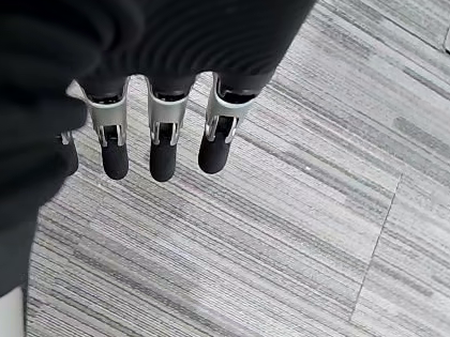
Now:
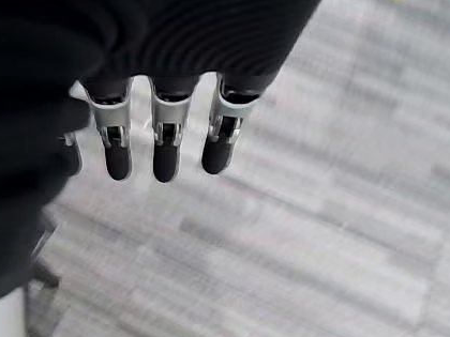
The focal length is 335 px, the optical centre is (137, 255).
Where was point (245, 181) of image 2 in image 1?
hidden
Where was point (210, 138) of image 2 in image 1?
on the gripper
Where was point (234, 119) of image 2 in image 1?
on the gripper
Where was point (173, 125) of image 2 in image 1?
on the gripper
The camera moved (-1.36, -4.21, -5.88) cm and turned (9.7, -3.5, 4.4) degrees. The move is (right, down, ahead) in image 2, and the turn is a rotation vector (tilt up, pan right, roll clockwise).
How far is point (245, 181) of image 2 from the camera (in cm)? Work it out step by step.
In image 1: hidden, so can't triangulate
Depth ~ 67.7 cm
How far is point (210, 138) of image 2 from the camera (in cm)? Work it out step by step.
In image 1: it moves with the camera, so can't triangulate
Depth ~ 16.8 cm
